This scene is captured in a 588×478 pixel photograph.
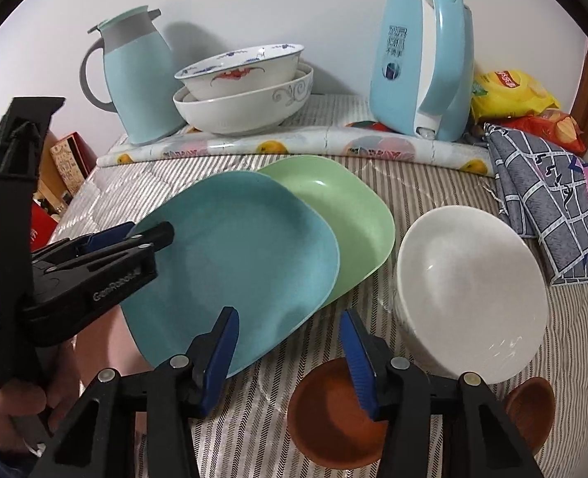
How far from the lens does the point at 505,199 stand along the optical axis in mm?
207

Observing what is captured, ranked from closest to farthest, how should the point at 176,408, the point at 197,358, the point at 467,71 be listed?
1. the point at 176,408
2. the point at 197,358
3. the point at 467,71

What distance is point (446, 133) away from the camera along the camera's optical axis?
0.258m

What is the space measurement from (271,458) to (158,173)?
0.351 m

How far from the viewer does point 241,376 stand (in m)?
0.162

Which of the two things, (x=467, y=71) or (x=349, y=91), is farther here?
(x=349, y=91)

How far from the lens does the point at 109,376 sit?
2.27 inches

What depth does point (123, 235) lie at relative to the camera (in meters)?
0.174

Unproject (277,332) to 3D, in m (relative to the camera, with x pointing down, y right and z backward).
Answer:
(0.057, -0.010, -0.147)

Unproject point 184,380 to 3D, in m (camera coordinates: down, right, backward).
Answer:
(0.045, -0.035, -0.066)

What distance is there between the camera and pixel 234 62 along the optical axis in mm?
339

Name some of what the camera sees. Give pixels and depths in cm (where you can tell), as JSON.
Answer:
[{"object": "green plate", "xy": [342, 212], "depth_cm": 23.3}, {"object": "white bowl", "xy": [474, 294], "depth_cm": 17.3}, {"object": "blue plate", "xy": [235, 265], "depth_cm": 17.6}, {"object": "checked cloth", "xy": [548, 200]}]

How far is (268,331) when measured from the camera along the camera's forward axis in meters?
0.150

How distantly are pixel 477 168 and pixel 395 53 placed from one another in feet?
0.548

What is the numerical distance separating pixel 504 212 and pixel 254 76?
1.052 feet

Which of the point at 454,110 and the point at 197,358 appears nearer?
the point at 197,358

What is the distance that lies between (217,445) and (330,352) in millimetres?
111

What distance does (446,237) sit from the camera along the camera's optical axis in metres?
0.162
